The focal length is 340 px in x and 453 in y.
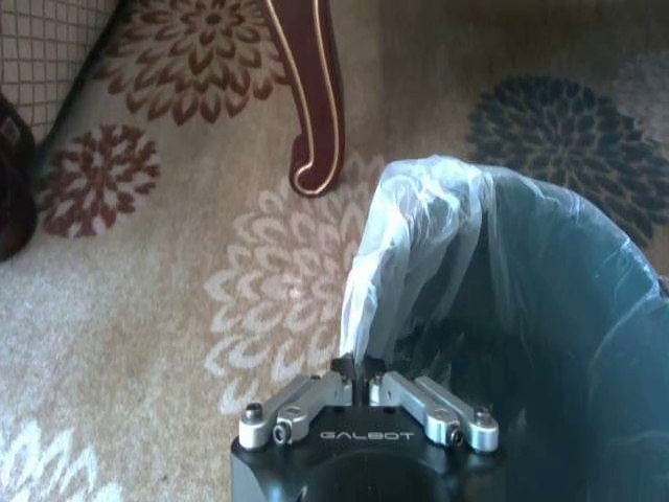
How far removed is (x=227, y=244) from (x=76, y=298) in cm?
25.5

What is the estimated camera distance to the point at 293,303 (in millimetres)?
564

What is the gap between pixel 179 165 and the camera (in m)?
0.70

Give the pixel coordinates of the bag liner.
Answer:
[413, 261]

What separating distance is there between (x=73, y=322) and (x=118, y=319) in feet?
0.24

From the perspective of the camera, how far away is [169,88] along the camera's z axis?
2.607 feet

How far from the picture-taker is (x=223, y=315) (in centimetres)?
55.5

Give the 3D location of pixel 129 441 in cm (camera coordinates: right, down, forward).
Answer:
(-29.4, 20.0, 47.2)

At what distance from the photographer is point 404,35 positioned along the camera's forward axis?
34.12 inches

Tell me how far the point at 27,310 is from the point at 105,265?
0.401 ft

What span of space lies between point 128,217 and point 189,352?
0.26 metres

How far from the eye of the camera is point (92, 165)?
694 mm

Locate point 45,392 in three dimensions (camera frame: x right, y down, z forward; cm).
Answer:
(-43.7, 15.8, 50.1)

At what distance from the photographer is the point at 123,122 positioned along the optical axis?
29.46 inches

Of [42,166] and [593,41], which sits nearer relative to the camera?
[42,166]

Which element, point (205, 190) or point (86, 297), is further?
point (205, 190)

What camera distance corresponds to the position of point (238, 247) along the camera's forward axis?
612 mm

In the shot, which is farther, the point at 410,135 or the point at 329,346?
the point at 410,135
